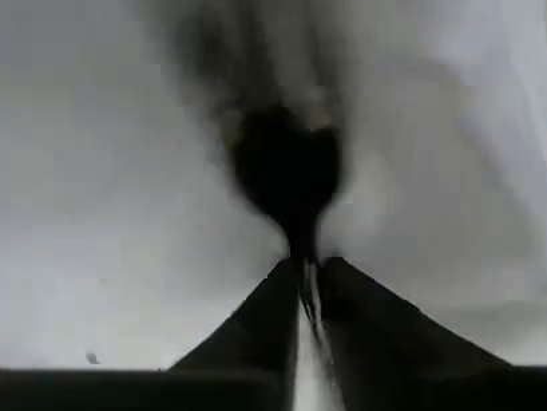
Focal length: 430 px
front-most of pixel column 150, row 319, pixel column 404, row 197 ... pixel column 404, row 197
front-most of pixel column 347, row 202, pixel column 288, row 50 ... pixel column 288, row 50
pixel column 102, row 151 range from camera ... 0.096 metres
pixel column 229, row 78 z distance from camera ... 0.086 metres
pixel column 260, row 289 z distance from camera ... 0.084 metres
